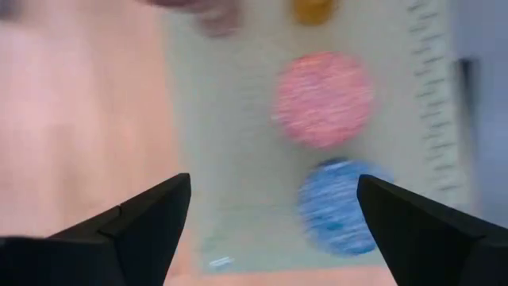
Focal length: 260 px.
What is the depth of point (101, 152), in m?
0.360
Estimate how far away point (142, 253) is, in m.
0.069
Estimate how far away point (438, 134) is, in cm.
31.7
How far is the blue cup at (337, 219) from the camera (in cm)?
20.5
